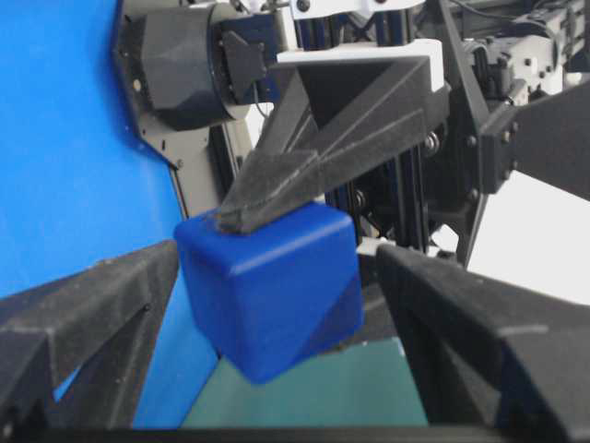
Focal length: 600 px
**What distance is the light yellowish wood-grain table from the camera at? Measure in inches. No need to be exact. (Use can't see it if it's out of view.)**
can't see it

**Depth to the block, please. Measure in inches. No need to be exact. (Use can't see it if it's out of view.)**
6 inches

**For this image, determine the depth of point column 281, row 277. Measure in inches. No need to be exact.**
6 inches

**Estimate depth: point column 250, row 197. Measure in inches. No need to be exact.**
7 inches

